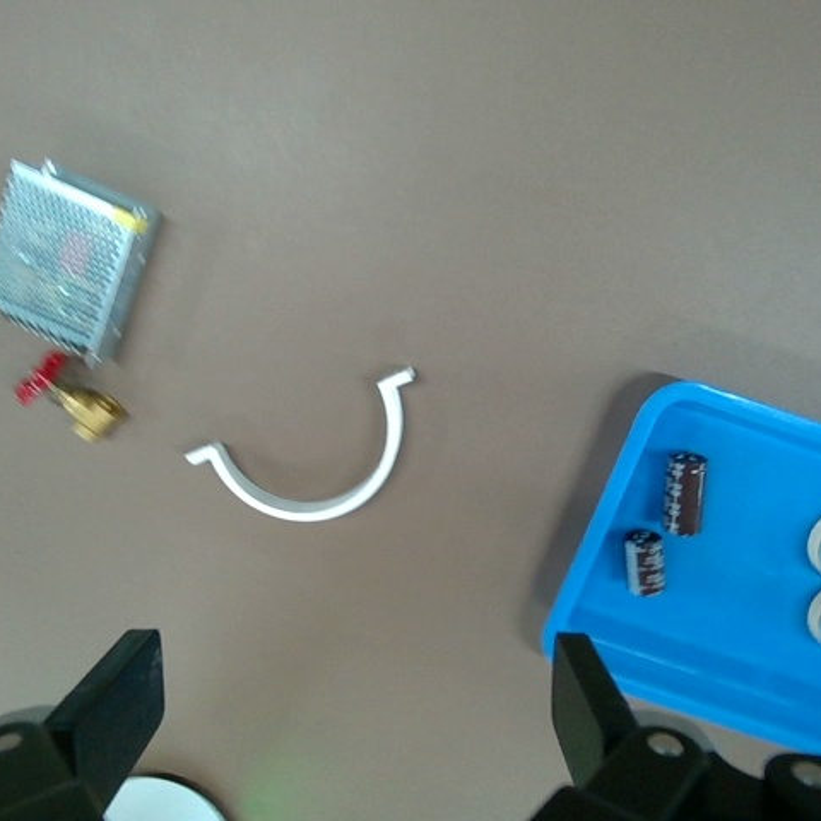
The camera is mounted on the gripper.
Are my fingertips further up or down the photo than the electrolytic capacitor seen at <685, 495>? down
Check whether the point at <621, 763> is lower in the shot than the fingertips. yes
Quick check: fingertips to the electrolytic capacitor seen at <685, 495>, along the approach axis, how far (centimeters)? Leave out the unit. 35
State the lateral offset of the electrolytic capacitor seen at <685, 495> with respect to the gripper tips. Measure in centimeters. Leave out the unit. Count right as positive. 23
